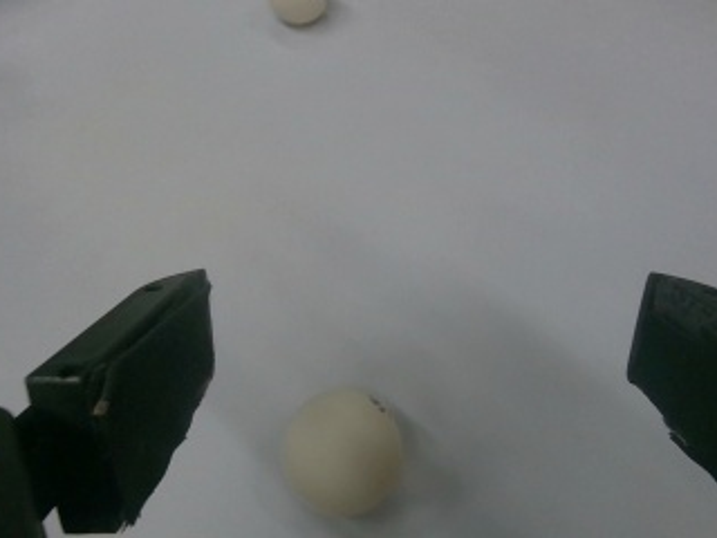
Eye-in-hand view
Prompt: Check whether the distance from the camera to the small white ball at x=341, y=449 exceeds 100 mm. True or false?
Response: true

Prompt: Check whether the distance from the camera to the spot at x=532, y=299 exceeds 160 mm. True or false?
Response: true

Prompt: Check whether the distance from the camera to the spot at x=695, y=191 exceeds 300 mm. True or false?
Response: false

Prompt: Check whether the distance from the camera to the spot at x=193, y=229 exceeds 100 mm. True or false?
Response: true

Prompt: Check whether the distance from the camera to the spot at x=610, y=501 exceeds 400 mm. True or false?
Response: false

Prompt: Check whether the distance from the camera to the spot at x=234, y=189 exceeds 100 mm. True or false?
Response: true

